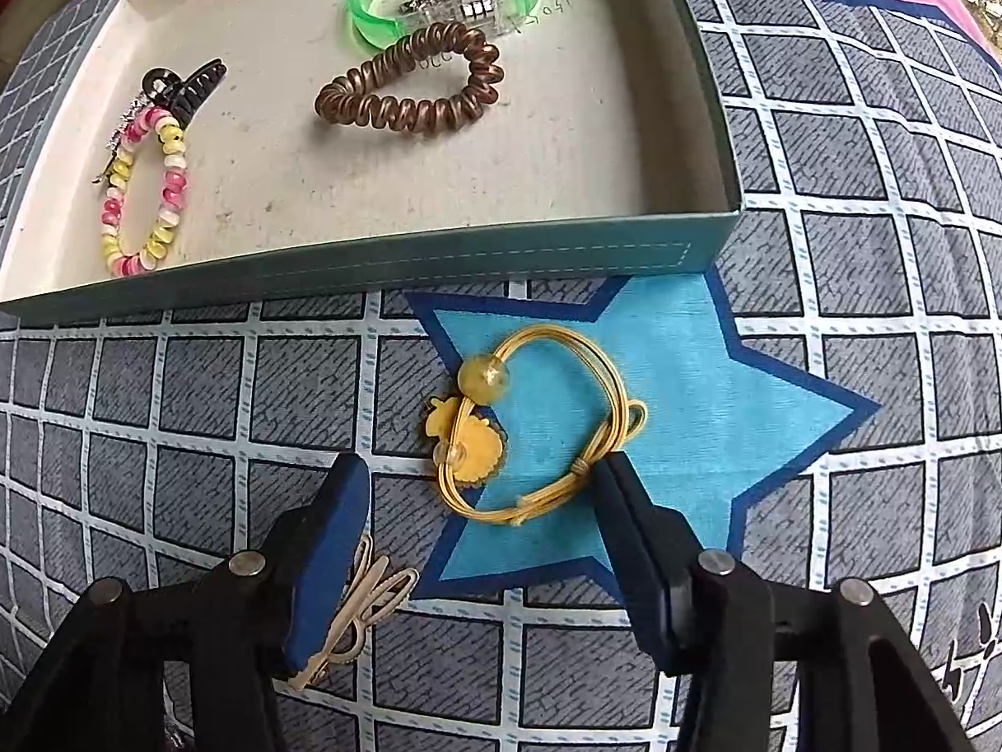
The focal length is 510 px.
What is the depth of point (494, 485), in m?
0.13
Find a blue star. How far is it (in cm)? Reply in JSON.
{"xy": [737, 420], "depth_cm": 12.1}
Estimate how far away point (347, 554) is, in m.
0.09
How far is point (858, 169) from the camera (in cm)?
12.7
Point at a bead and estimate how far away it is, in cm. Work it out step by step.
Position in the image: (481, 375)
Edges: (463, 361), (502, 394)
Apparent size = sqrt((502 - 463)^2 + (394 - 361)^2) = 51 px
True size: about 1.3 cm
Distance from the camera = focal length * true size / apparent size = 510 * 1.3 / 51 = 13.0 cm
